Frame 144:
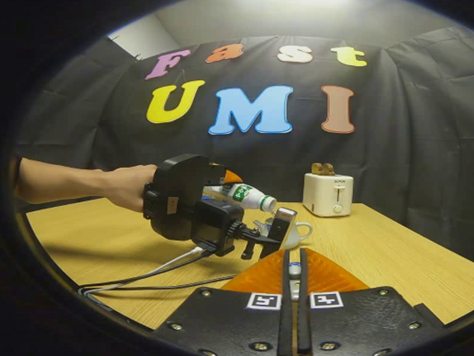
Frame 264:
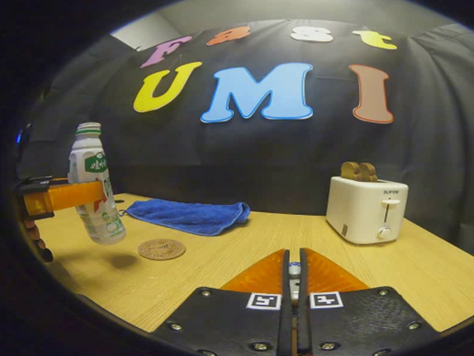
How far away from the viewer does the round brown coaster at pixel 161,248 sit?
Close to 29.9 cm.
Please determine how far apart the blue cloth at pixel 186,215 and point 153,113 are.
It's about 50.7 cm.
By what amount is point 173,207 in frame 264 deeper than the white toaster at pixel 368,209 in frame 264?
Roughly 23.9 cm.
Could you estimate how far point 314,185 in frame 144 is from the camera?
Estimated at 57.1 cm.
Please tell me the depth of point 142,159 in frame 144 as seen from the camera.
Close to 83.0 cm.
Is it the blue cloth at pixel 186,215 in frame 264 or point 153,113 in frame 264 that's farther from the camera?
Point 153,113 in frame 264 sits farther back.
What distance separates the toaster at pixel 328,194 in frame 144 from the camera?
Somewhere near 51.1 cm.
